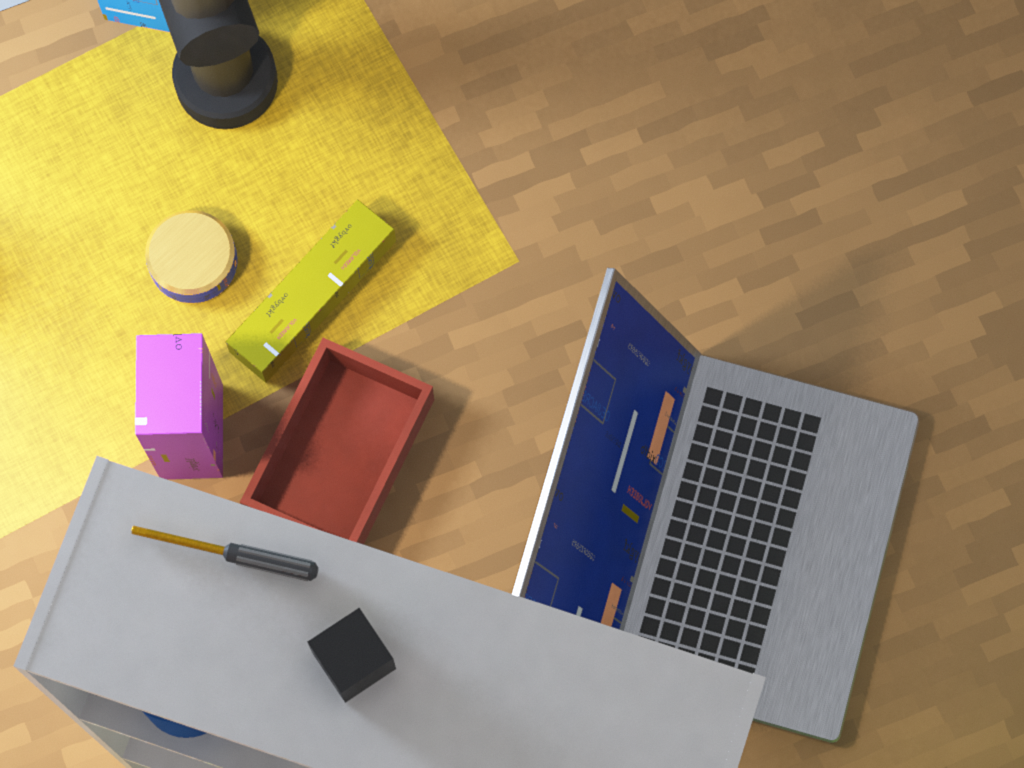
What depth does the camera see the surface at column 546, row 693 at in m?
About 1.68 m.
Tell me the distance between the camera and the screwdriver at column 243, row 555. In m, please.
About 1.70 m.
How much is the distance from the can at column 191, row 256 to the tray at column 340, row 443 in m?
About 0.23 m.
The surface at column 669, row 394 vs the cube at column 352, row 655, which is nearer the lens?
The cube at column 352, row 655.
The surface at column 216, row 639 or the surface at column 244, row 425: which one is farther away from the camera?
The surface at column 244, row 425.
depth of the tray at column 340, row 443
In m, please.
About 2.40 m.
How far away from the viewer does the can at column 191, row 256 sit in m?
About 2.42 m.
